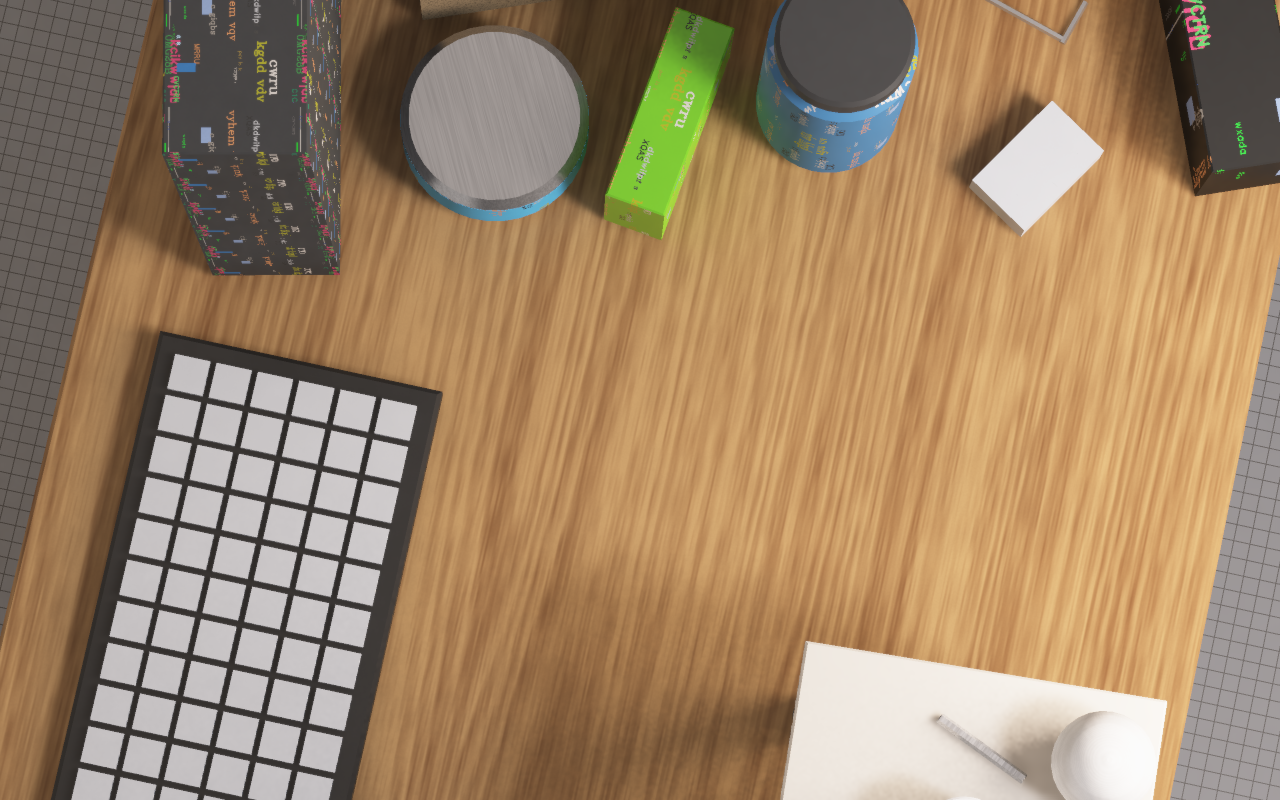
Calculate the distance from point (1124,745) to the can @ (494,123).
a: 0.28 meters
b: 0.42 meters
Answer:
b
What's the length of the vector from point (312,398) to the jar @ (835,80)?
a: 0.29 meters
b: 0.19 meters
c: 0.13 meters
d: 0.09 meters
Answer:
a
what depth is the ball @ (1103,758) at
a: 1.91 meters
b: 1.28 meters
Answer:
a
